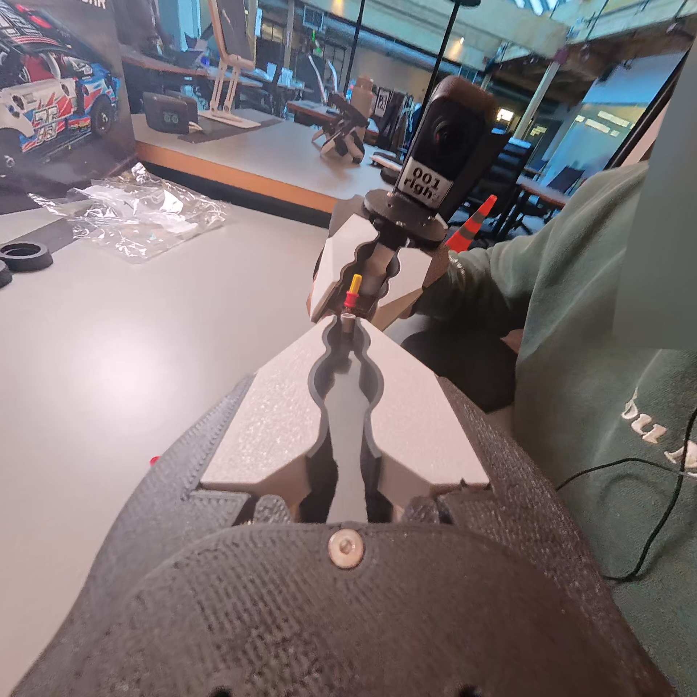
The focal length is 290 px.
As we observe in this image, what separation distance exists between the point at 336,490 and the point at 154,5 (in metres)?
4.939

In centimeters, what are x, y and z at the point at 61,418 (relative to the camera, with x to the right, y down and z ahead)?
(-20.8, 5.1, 21.2)

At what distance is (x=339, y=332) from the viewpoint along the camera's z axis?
0.142 m

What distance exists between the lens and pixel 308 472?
6.9 cm

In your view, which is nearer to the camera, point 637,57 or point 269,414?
point 269,414

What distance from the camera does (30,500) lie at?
6.84 inches

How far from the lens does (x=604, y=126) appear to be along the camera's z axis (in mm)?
4637

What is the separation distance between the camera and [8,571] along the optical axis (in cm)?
15.0

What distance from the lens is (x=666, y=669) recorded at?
153mm

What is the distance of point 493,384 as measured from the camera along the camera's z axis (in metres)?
0.339

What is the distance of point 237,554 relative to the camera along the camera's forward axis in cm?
4.9

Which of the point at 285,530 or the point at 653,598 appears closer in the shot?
the point at 285,530

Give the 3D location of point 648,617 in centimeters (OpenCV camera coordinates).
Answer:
(16.5, 14.8, 16.1)

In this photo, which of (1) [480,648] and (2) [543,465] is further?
(2) [543,465]

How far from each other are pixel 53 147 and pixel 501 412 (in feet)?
2.209

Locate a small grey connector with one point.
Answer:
[347, 320]

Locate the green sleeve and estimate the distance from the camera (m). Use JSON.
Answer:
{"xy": [490, 286], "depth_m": 0.404}

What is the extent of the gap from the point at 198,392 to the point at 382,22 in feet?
22.116

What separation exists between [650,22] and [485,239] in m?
3.709
